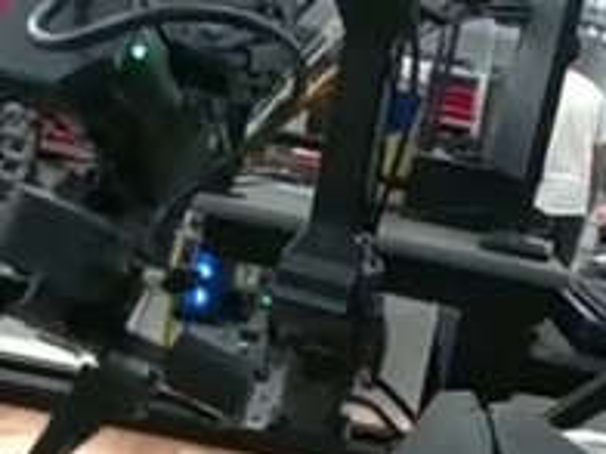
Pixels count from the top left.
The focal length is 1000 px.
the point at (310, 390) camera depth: 0.812 m.
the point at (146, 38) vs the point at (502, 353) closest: The point at (146, 38).
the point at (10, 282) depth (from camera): 0.447 m.
